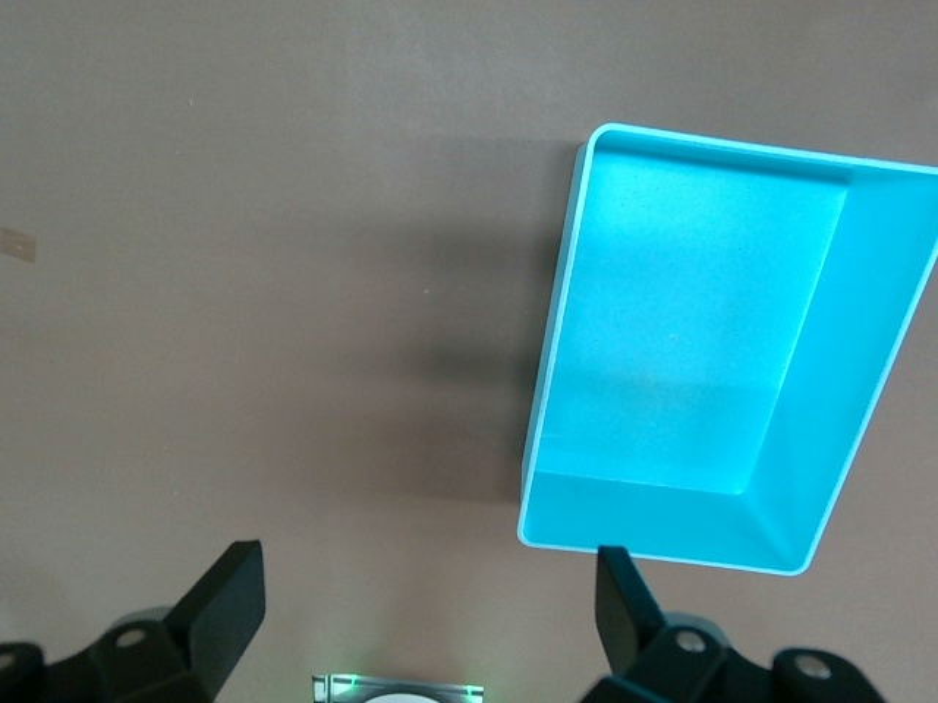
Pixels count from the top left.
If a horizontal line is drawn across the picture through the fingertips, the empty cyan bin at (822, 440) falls above it.
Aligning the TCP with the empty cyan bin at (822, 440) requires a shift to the right.
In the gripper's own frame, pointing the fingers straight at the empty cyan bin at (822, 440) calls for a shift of 29.1 cm to the right and 4.1 cm down.
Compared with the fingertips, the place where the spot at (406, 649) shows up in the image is lower.
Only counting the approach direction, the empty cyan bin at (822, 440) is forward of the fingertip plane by 27.7 cm.
